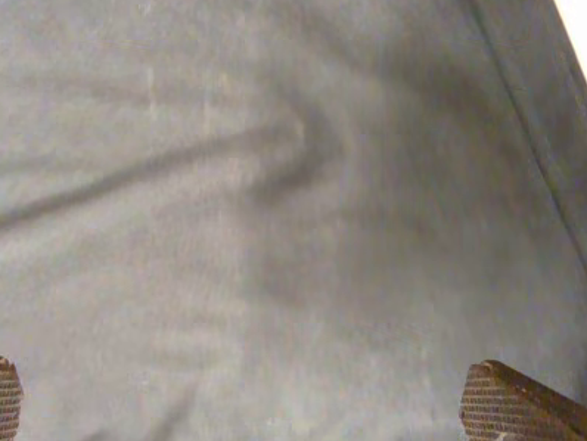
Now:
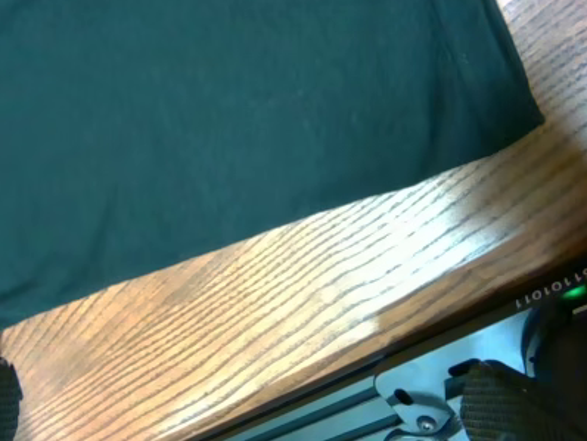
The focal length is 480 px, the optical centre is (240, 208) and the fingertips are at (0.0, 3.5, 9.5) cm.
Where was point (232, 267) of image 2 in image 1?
out of view
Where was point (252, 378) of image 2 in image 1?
out of view
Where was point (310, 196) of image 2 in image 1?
[415, 437]
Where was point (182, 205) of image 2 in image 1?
[268, 422]
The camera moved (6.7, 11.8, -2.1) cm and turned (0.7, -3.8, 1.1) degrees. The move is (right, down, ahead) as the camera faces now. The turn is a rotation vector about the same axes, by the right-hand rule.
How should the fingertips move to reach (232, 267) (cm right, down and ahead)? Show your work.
In image 1: out of view, so can't triangulate
Estimated depth: about 27.8 cm
Right of the camera = (x - centre x) * depth / focal length = (232 - 240) * 27.8 / 480 = -0.5 cm
Down from the camera = (y - centre y) * depth / focal length = (267 - 208) * 27.8 / 480 = 3.4 cm
Offset = (right, down, depth) - fingertips = (-0.5, 3.4, 27.8) - (0.0, 3.5, 9.5) = (-0.5, -0.1, 18.3) cm
Would closing now pinch that exact spot? no
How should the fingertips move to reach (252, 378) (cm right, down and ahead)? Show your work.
In image 1: out of view, so can't triangulate
Estimated depth: about 30.7 cm
Right of the camera = (x - centre x) * depth / focal length = (252 - 240) * 30.7 / 480 = 0.8 cm
Down from the camera = (y - centre y) * depth / focal length = (378 - 208) * 30.7 / 480 = 10.9 cm
Offset = (right, down, depth) - fingertips = (0.8, 10.9, 30.7) - (0.0, 3.5, 9.5) = (0.8, 7.4, 21.2) cm
Would closing now pinch that exact spot? no
